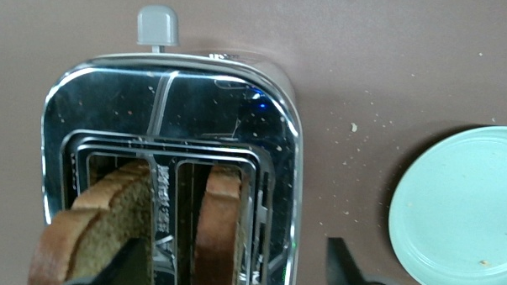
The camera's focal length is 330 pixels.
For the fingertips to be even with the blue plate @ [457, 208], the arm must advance 18.6 cm.
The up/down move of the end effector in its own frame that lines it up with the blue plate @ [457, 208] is 4.7 cm down.
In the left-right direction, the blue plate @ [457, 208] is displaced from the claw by 22.9 cm to the right.
